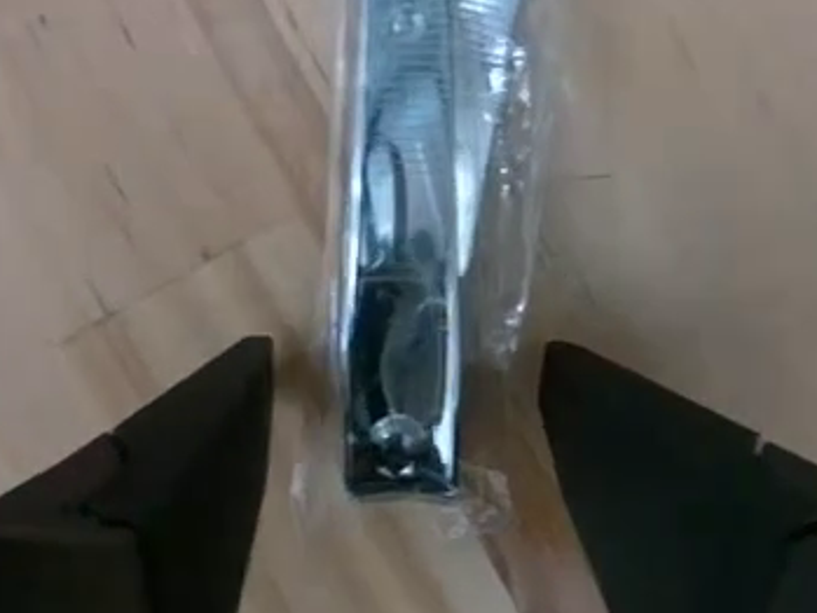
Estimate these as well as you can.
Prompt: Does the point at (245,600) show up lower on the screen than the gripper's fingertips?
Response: yes

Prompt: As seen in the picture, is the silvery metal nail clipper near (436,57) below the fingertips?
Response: no

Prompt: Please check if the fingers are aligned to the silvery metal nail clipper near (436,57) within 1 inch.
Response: no

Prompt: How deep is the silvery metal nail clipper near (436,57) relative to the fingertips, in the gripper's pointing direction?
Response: ~0.4 inches

